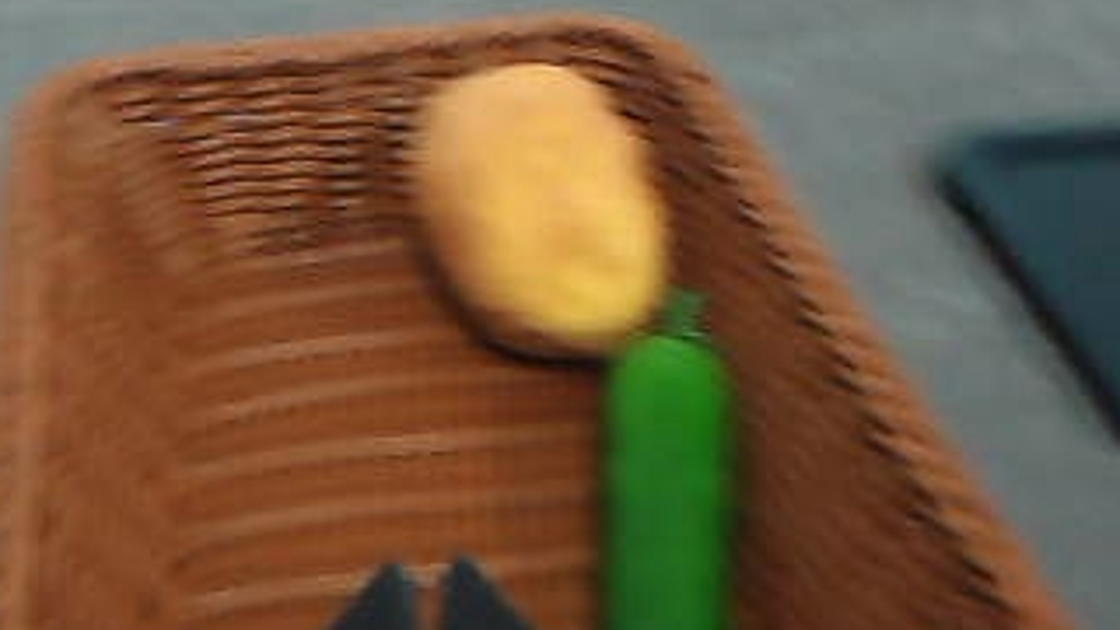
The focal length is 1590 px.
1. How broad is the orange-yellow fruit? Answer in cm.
About 6.1 centimeters, judging by the image.
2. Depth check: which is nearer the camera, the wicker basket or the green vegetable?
Going with the green vegetable.
